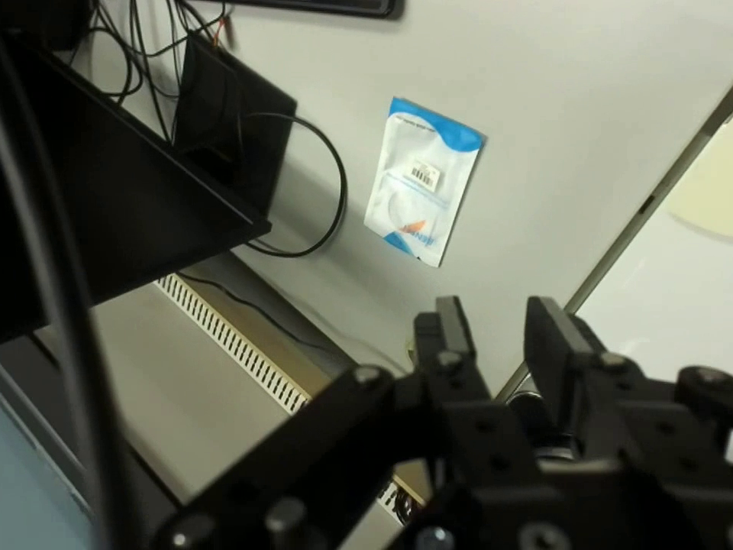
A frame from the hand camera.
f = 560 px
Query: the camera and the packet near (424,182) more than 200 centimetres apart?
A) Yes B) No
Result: B)
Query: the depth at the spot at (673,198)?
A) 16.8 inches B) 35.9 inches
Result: A)
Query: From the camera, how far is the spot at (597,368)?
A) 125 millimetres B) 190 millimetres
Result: A)
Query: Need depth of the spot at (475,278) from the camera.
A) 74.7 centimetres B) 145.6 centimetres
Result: A)
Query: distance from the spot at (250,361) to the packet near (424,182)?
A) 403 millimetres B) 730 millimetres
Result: A)
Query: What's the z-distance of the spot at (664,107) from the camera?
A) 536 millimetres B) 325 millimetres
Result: A)
